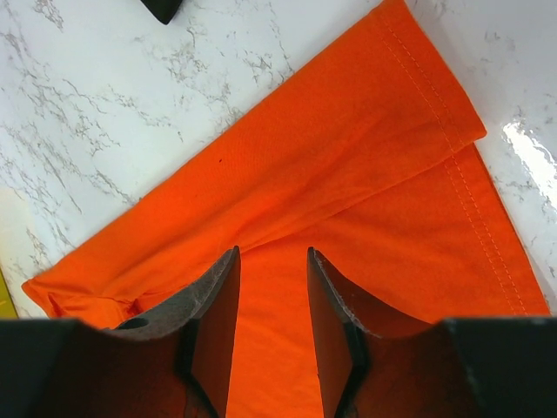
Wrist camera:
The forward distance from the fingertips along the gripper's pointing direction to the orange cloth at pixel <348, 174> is 8.2 centimeters.
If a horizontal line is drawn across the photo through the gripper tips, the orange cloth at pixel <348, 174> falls above it.
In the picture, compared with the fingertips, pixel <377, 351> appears lower.
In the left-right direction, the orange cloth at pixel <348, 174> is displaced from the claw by 5.0 centimeters to the right.
